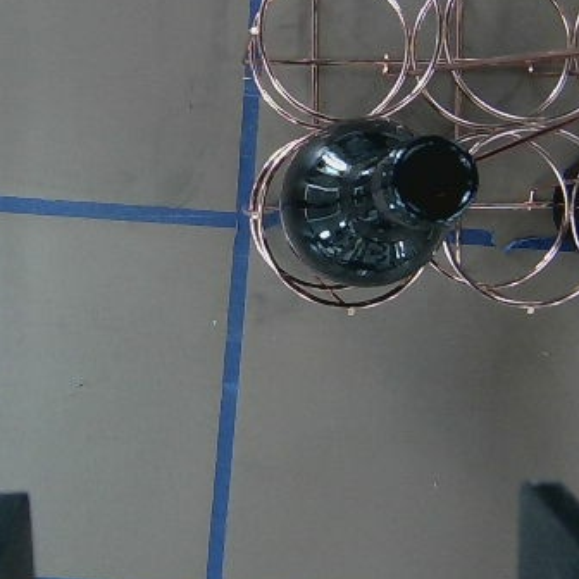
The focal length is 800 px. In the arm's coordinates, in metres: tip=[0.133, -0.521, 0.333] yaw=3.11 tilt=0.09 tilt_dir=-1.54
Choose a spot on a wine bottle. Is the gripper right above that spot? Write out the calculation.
Wine bottle: pixel (388, 197)
Where the gripper would land: (235, 304)
Gap right in the picture ≈ 0.041 m
Gap up in the picture ≈ 0.062 m
Picture right, in the arm's axes = (cos(yaw), sin(yaw)) = (cos(3.11), sin(3.11)) = (-1.000, 0.032)
Picture up, in the arm's axes = (-sin(yaw), cos(yaw)) = (-0.032, -1.000)
Move = gap right × picture right + gap up × picture up = 0.041 × (-1.000, 0.032) + 0.062 × (-0.032, -1.000) = (-0.043, -0.061) m
Target = tip + move = (0.133, -0.521) + (-0.043, -0.061) = (0.090, -0.582) m
Length of the move = √((-0.043)² + (-0.061)²) = 0.075 m
Lined up (within 0.02 m)? 0.075 ≥ 0.02, so no
